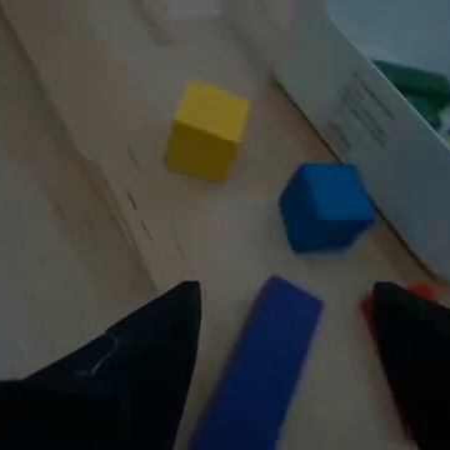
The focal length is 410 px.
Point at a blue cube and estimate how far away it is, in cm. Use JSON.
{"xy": [325, 206], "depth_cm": 16.9}
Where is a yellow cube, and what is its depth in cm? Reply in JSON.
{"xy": [208, 129], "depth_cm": 17.1}
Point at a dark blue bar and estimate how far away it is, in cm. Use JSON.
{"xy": [266, 350], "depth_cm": 14.2}
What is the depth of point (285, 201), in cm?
19.2
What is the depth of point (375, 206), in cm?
22.0
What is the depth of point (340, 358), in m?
0.166
